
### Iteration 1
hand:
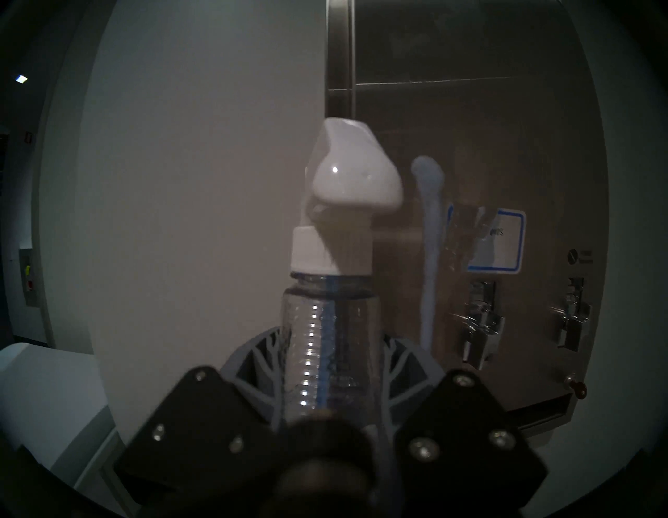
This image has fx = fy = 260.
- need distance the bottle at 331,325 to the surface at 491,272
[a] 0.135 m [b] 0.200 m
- [b] 0.200 m
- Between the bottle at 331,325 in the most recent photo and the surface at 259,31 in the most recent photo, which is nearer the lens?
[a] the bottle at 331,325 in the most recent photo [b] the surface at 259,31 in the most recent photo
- [a] the bottle at 331,325 in the most recent photo
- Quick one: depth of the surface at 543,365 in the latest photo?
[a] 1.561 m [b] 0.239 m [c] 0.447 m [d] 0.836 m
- [b] 0.239 m

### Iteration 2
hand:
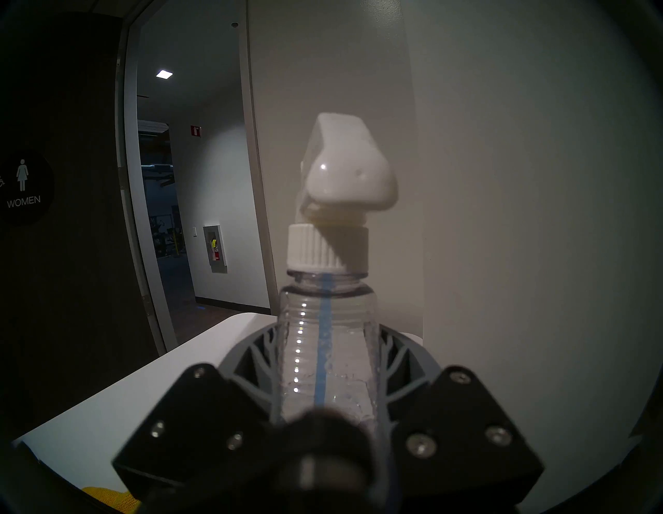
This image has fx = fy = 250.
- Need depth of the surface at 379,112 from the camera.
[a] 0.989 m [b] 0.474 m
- [b] 0.474 m
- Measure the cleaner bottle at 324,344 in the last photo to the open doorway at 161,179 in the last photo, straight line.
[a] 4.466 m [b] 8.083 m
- [a] 4.466 m
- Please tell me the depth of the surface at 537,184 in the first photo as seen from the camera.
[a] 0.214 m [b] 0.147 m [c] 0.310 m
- [a] 0.214 m
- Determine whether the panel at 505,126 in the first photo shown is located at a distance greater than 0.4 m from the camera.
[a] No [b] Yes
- [a] No
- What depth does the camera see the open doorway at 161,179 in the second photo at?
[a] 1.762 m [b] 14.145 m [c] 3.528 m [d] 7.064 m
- [c] 3.528 m
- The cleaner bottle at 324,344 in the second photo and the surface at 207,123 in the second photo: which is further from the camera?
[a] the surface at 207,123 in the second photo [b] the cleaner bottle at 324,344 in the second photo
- [a] the surface at 207,123 in the second photo
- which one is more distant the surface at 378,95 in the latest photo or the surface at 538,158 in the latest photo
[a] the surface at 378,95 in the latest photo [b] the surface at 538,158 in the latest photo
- [a] the surface at 378,95 in the latest photo
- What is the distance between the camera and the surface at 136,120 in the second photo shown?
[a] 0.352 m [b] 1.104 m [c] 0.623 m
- [b] 1.104 m
